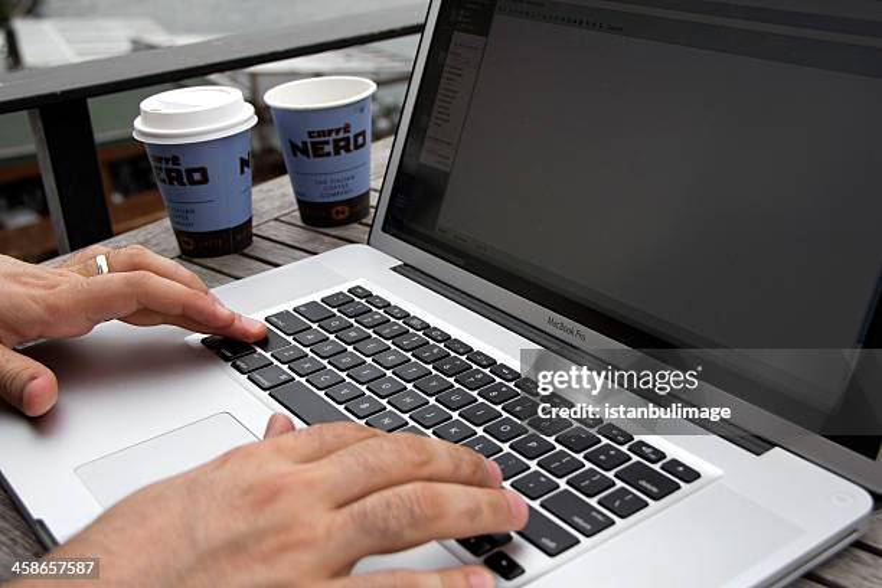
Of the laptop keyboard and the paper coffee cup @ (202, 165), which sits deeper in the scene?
paper coffee cup

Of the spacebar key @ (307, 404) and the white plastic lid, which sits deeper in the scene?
white plastic lid

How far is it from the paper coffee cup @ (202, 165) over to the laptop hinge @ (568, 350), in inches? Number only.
11.0

